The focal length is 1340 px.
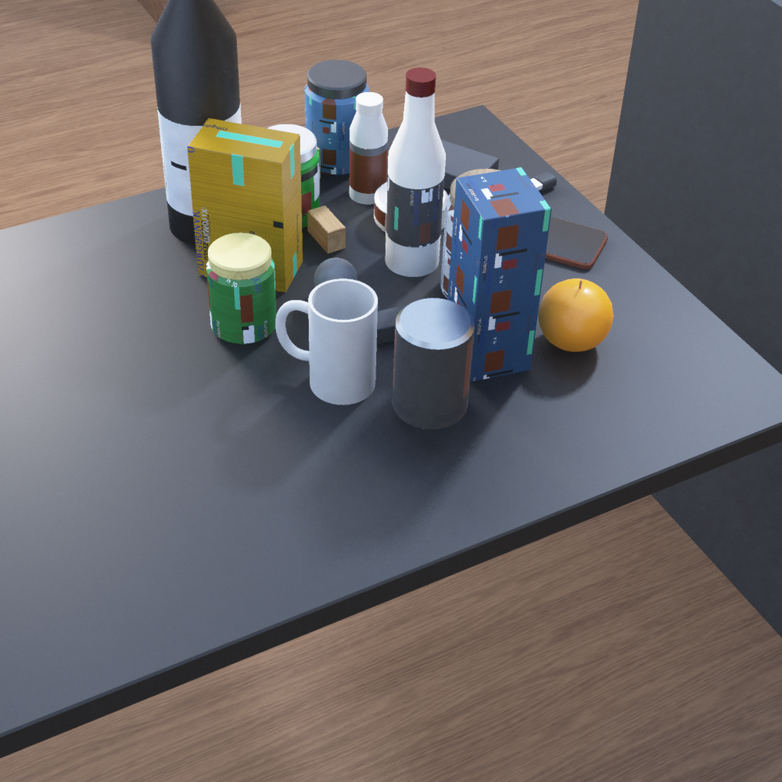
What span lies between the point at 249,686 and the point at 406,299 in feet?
2.246

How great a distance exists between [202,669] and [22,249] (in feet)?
1.978

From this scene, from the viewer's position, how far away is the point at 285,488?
1.230m

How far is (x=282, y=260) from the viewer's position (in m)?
1.414

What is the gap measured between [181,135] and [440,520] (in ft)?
1.670

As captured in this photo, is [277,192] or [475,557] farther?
[277,192]

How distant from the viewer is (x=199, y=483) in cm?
123.2

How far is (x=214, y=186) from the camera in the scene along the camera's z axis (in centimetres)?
137.4

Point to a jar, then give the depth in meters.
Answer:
(333,110), 1.546 meters

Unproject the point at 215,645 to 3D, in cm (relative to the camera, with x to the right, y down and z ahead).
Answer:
(-14.4, 20.9, 109.8)

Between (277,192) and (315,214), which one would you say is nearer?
(277,192)

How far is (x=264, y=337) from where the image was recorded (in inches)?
54.20

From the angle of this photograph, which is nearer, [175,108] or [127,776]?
[175,108]

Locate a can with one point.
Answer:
(432, 363)

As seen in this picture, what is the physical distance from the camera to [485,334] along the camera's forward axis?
1.307 meters

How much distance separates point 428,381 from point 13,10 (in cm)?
244.2

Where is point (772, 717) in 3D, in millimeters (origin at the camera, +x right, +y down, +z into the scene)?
(523, 448, 1836)

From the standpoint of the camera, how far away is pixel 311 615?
3.706 ft

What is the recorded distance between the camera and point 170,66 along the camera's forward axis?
4.447 feet
